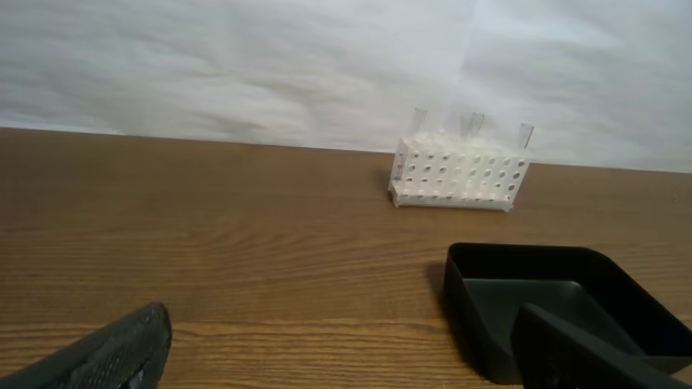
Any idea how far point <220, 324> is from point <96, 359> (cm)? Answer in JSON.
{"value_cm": 24.1}
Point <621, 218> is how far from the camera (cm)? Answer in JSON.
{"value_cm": 54.3}
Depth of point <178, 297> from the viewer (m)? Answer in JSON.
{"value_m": 0.312}
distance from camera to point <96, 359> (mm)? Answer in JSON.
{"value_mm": 70}
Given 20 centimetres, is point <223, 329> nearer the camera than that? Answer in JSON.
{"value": false}
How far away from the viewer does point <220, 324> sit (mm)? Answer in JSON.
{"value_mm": 293}
